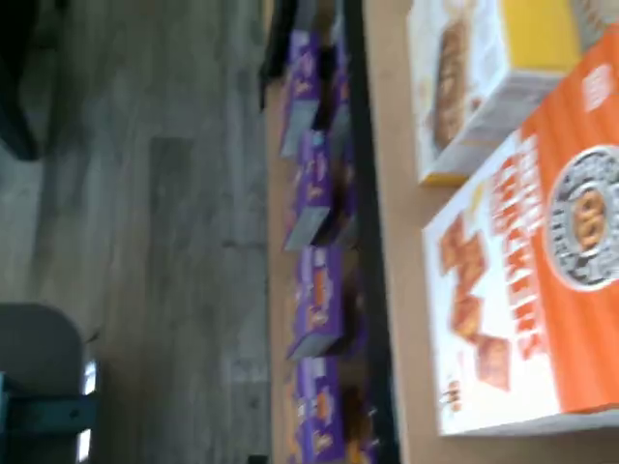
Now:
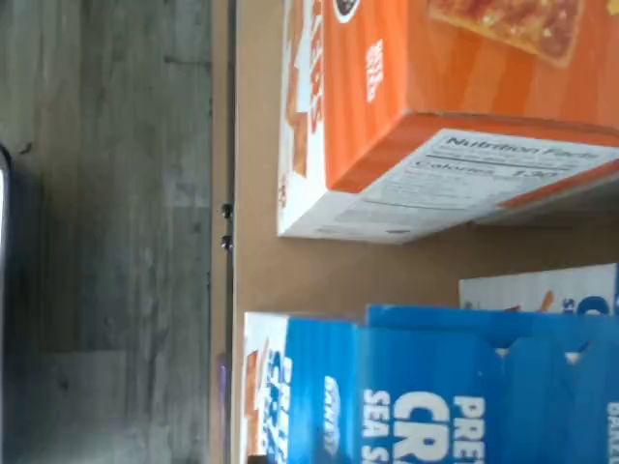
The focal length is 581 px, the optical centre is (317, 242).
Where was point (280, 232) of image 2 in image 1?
[444, 432]
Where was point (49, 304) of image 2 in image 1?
out of view
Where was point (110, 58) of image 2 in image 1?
[174, 248]
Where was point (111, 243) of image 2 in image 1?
[172, 425]
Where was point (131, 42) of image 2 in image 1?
[193, 232]
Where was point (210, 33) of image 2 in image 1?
[263, 221]
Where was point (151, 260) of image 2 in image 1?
[210, 441]
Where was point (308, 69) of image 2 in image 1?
[505, 304]
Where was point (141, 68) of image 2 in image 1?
[202, 255]
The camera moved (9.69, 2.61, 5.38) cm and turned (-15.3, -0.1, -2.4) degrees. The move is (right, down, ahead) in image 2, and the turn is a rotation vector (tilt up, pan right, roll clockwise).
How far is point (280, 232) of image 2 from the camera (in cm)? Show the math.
Match in image 1: (444, 432)
Lens distortion: small
Corrected for the turn = (444, 432) rotated by (15.3, 0.1, 2.4) degrees = (434, 275)
Shift in x = 434 − 280 = 154 px
Pixels from centre = 434 − 317 = 117 px
Depth = (focal length × move right − pixels from centre × move ahead) / shift = (581 × 9.69 − 117 × 5.38) / 154 = (5629.89 − 629.46) / 154 = 5000.43 / 154 = 32.5 cm
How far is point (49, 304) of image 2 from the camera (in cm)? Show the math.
Match in image 1: out of view, so can't triangulate
Estimated depth ≈ 97.4 cm
